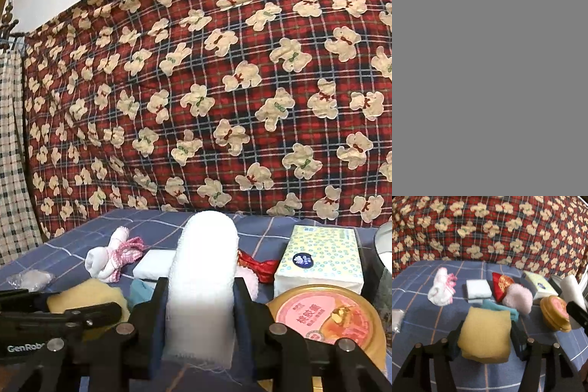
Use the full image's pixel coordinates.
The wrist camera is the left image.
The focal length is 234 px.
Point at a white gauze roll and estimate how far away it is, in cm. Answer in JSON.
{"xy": [201, 285], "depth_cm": 9.9}
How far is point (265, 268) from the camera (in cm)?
28.2
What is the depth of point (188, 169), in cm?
50.5
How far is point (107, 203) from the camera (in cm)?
71.5
